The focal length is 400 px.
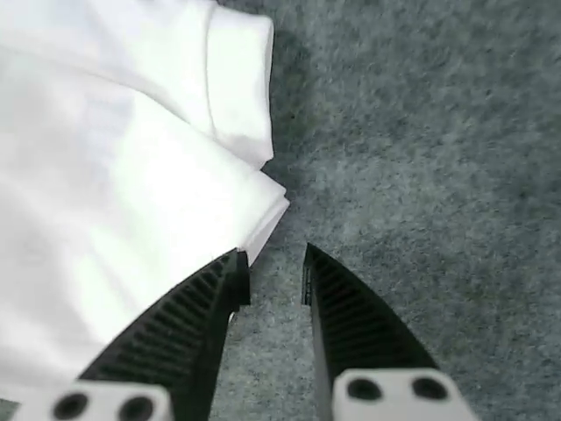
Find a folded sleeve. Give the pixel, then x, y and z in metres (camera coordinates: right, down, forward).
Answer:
(237, 88), at (-0.012, -0.037, 0.126)

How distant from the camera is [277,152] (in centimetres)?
15.7

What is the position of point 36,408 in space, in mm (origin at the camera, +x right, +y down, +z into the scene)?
(-42, 36, 70)

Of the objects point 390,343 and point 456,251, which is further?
point 456,251

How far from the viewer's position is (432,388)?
7.6 centimetres

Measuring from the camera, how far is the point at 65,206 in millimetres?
155

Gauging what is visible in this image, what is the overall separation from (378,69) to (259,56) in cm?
4.8

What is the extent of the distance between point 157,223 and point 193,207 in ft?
0.06

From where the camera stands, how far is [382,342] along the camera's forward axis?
89 millimetres

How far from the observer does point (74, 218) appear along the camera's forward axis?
6.17 inches

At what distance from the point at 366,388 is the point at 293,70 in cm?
10.8

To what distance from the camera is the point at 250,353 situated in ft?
0.67

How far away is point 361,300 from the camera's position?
105mm

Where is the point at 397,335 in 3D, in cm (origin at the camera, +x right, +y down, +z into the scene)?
(2.8, 3.0, 9.2)

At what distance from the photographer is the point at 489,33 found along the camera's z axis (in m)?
0.14

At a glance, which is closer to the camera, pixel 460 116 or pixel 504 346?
pixel 460 116

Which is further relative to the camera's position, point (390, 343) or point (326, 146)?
point (326, 146)

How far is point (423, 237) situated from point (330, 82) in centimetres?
7.7
